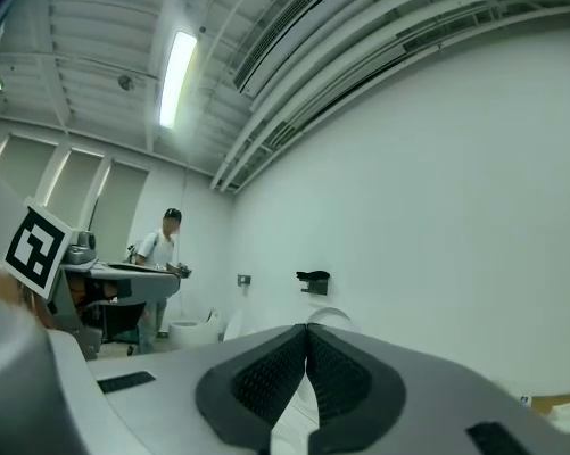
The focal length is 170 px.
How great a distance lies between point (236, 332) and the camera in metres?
1.152

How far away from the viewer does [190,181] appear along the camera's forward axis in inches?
115.41

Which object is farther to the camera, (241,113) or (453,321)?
(241,113)

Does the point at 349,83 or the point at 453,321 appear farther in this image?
the point at 349,83

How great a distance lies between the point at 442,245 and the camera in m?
0.539

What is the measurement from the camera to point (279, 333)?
9.5 centimetres

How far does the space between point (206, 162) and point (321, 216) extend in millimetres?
2611

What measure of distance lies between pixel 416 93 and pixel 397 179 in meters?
0.672

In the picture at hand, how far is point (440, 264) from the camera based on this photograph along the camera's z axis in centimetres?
52.4

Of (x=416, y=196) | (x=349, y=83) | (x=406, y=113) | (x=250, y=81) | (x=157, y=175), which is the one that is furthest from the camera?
(x=157, y=175)

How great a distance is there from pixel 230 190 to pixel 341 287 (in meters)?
2.961

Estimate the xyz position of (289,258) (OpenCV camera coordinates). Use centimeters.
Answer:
(3.5, 26.0, 140.5)

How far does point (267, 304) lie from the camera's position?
1.493 meters

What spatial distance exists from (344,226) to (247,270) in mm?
1415

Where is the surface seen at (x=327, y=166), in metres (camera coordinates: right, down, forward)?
(0.334, -0.500, 1.324)

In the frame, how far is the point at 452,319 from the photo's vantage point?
421mm

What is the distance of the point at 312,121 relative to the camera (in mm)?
1569

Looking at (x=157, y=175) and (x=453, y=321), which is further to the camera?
(x=157, y=175)

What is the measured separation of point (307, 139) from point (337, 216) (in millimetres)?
1088

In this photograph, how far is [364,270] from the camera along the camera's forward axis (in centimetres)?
82.3

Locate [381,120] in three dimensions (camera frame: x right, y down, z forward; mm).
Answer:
(650, -765, 970)

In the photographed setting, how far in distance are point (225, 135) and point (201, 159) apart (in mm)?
813

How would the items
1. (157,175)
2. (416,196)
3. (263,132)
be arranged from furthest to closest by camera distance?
(157,175) > (263,132) > (416,196)
